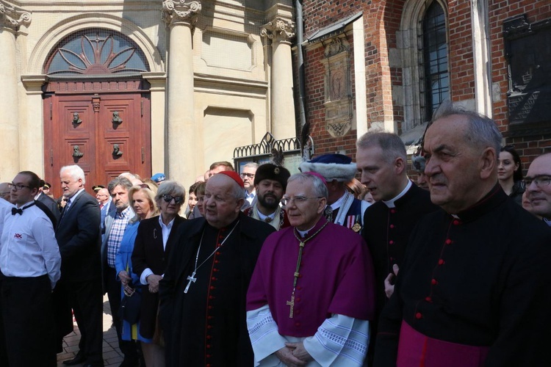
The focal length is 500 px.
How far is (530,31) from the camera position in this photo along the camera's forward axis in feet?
21.0

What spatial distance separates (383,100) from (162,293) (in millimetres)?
6318

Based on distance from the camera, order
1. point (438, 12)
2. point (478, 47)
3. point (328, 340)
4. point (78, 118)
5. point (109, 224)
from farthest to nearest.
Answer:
point (78, 118) > point (438, 12) > point (478, 47) > point (109, 224) > point (328, 340)

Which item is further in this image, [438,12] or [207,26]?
[207,26]

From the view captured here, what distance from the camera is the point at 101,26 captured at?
39.5ft

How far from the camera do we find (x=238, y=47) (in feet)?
42.4

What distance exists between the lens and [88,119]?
39.5ft

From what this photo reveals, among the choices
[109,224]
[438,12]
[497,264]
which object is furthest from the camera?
[438,12]

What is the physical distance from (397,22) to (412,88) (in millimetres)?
1225

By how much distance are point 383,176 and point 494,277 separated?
3.85 ft

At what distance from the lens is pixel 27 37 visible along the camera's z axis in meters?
11.7

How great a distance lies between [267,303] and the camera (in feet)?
9.98

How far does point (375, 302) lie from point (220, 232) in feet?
4.34

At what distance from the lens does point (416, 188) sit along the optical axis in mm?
2984

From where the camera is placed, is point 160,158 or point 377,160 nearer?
point 377,160

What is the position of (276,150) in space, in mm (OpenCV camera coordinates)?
(23, -678, 10383)

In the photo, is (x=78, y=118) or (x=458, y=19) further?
(x=78, y=118)

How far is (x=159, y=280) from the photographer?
3898 mm

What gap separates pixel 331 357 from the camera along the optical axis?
2.70 metres

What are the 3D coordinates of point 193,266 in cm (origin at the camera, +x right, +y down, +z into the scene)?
(-59, 60, 362)

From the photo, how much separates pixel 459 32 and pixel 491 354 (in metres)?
6.93

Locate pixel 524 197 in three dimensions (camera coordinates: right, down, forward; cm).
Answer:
(146, 8, 295)

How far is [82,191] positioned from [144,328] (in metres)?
2.13
